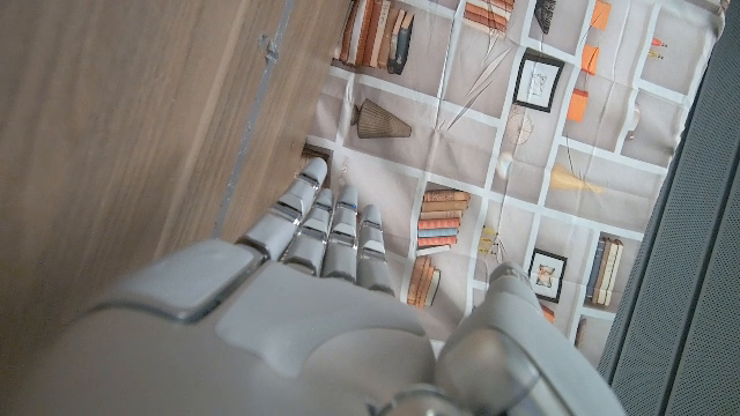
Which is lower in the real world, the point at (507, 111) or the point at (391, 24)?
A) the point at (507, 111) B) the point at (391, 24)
B)
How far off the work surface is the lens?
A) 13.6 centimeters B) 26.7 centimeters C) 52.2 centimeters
A)
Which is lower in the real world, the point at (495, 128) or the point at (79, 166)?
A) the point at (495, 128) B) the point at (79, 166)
B)
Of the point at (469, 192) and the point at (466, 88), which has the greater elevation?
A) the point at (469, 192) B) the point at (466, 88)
A)
